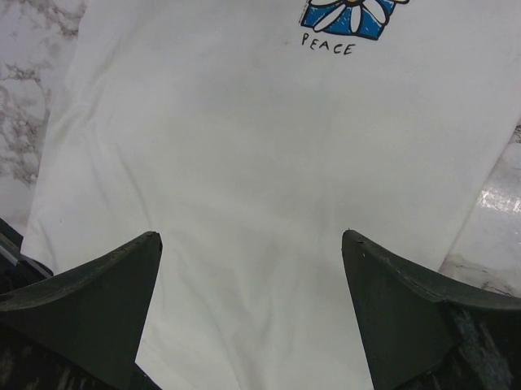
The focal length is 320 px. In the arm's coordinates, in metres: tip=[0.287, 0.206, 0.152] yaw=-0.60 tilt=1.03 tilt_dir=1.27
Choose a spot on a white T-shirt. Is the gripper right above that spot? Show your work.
White T-shirt: at (250, 130)
Where the gripper would land: (325, 231)
Gap right in the image: about -0.070 m
Gap up in the image: about 0.097 m
Image right, in the arm's axes = (cos(yaw), sin(yaw)) = (cos(-0.60), sin(-0.60)) = (0.825, -0.565)
Image up, in the arm's axes = (-sin(yaw), cos(yaw)) = (0.565, 0.825)
Move = gap right * image right + gap up * image up = -0.070 * (0.825, -0.565) + 0.097 * (0.565, 0.825) = (-0.003, 0.120) m
New position = tip + move = (0.287, 0.206) + (-0.003, 0.120) = (0.284, 0.326) m
Length of the move = sqrt((-0.003)^2 + 0.120^2) = 0.120 m
Lined up (within 0.02 m)? 0.120 >= 0.02, so no
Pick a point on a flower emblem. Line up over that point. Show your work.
Flower emblem: at (361, 18)
Where the gripper would land: (325, 231)
Gap right in the image: about 0.037 m
Gap up in the image: about 0.177 m
Image right, in the arm's axes = (cos(yaw), sin(yaw)) = (cos(-0.60), sin(-0.60)) = (0.825, -0.565)
Image up, in the arm's axes = (-sin(yaw), cos(yaw)) = (0.565, 0.825)
Move = gap right * image right + gap up * image up = 0.037 * (0.825, -0.565) + 0.177 * (0.565, 0.825) = (0.131, 0.125) m
New position = tip + move = (0.287, 0.206) + (0.131, 0.125) = (0.418, 0.331) m
Length of the move = sqrt(0.131^2 + 0.125^2) = 0.181 m
Lined up already (within 0.02 m)? 0.181 >= 0.02, so no
